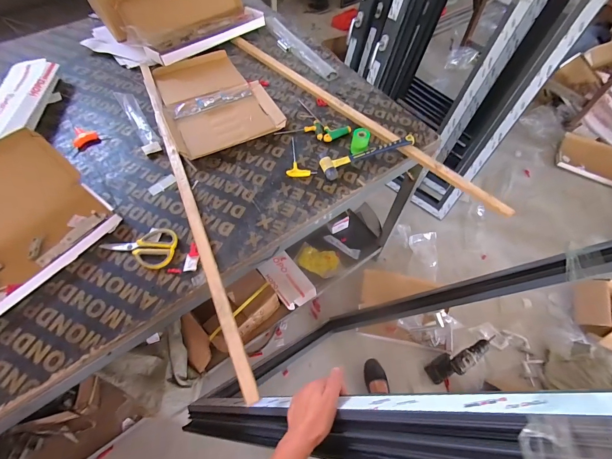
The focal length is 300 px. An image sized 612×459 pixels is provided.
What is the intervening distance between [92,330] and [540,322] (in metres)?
1.74

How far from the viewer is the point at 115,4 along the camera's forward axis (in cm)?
97.7

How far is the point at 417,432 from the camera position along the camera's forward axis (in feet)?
1.17

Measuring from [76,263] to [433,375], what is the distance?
128.3cm

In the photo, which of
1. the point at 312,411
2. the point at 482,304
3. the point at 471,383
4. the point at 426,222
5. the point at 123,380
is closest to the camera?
the point at 312,411

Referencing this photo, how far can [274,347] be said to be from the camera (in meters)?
1.34

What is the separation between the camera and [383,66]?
1.57m

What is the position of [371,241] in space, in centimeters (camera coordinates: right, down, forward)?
(32.4, 5.7, 150.5)

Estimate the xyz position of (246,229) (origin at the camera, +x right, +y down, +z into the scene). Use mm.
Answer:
(-138, 0, 705)

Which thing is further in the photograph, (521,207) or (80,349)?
(521,207)

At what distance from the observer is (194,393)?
3.617ft

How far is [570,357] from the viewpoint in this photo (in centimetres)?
133.0

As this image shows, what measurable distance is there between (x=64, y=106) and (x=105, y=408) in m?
1.07

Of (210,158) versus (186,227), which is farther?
(210,158)

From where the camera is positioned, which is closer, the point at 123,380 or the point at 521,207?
the point at 123,380

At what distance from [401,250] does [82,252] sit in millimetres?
1374

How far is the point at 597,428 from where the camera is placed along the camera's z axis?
240mm

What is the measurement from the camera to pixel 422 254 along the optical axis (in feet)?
5.23

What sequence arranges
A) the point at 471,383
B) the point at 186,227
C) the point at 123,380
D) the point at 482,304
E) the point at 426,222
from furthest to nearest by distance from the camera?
1. the point at 426,222
2. the point at 482,304
3. the point at 471,383
4. the point at 123,380
5. the point at 186,227

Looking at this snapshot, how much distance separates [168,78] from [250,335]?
94.4cm

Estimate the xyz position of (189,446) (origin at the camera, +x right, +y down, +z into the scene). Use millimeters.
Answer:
(-461, 861, 1210)

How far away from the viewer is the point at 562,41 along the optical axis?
3.634ft

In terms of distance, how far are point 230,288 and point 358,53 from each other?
1.42m
